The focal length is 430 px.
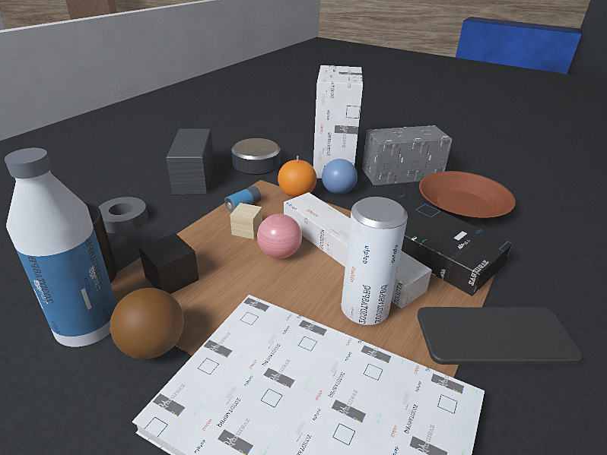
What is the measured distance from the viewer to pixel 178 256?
18.89 inches

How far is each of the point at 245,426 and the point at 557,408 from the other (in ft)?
0.919

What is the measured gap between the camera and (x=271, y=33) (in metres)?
1.462

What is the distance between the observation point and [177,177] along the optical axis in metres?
0.664

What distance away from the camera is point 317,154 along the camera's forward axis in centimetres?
71.5

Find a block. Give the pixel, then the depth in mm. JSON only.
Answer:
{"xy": [246, 220], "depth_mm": 574}

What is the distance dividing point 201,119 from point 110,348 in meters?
0.631

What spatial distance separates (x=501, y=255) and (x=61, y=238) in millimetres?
472

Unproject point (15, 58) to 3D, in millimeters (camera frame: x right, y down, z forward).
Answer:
(-540, -317, 809)

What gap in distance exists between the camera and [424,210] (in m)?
0.597

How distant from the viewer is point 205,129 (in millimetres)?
736

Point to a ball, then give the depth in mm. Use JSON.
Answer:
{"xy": [147, 323], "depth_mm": 384}

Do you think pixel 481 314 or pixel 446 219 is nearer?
pixel 481 314

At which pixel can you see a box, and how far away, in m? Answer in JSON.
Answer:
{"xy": [452, 246], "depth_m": 0.529}

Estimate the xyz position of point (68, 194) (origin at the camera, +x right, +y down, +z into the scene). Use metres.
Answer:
(-0.203, -0.028, 0.373)

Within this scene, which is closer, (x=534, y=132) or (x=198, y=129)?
(x=198, y=129)

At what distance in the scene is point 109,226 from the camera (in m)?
0.587

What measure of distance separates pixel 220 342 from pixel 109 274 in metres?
0.177

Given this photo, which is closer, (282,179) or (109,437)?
(109,437)

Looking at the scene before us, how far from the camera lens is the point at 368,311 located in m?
0.448
